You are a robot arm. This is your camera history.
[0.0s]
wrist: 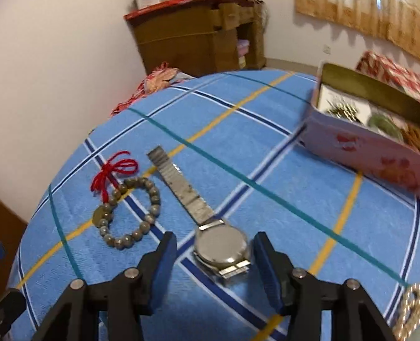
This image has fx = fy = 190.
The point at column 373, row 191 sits 13 centimeters from the camera.
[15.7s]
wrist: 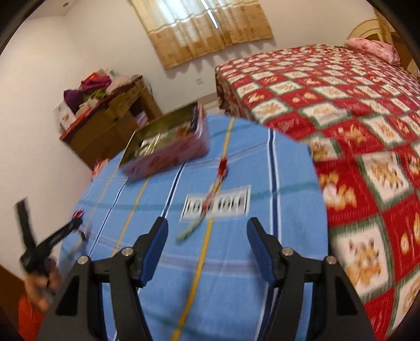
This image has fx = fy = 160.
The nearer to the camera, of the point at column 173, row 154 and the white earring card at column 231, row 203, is the white earring card at column 231, row 203.
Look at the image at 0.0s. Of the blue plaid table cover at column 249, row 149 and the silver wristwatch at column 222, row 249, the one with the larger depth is the blue plaid table cover.
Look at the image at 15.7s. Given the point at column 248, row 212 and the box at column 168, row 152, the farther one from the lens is the box at column 168, row 152.
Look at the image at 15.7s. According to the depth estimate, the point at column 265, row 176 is 18 centimeters from the camera.
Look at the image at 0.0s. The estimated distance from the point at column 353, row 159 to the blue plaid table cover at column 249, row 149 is 10 centimeters.
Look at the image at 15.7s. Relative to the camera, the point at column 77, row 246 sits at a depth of 26 centimeters.
